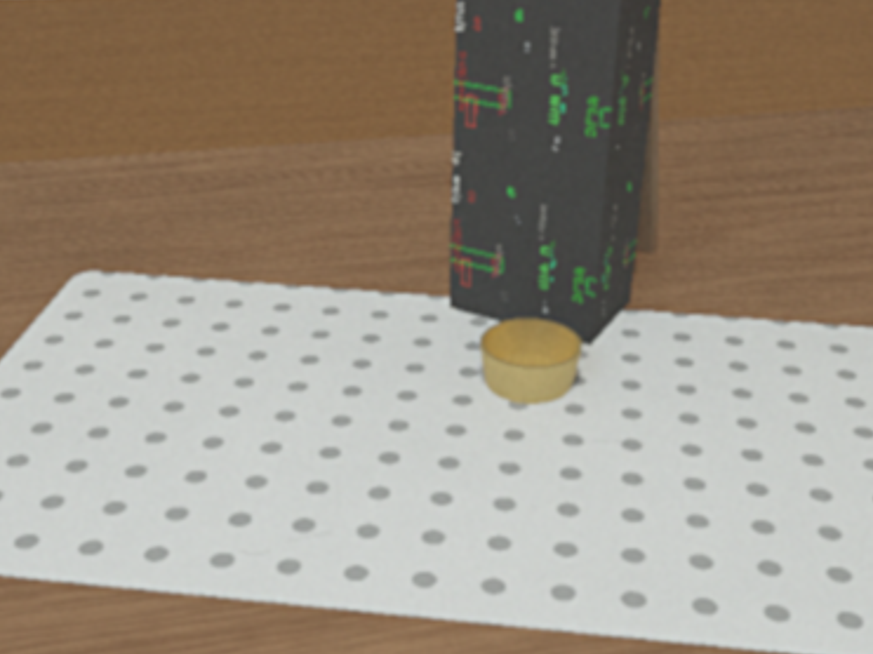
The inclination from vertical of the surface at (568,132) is 0 degrees.
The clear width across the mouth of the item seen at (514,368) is 3.5 cm.
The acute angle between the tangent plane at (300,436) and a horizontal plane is 0 degrees.
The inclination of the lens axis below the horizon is 28 degrees.
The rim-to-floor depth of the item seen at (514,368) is 1.4 cm.
